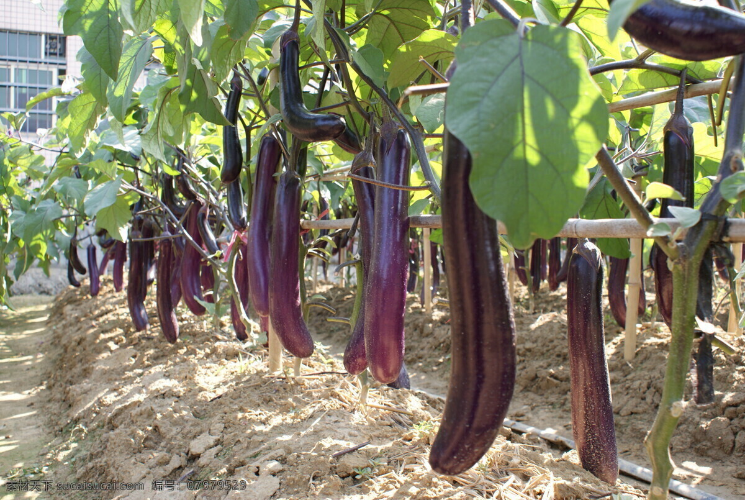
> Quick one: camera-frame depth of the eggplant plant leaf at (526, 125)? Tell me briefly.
About 21.7 inches from the camera.
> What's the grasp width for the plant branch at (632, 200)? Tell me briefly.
Around 0.5 inches across.
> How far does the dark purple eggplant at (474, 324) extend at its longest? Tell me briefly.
10.7 inches.
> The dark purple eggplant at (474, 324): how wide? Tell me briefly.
Approximately 2.0 inches.
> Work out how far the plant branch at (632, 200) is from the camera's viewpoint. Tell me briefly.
Estimated at 25.9 inches.
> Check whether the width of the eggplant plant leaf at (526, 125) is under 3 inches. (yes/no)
no
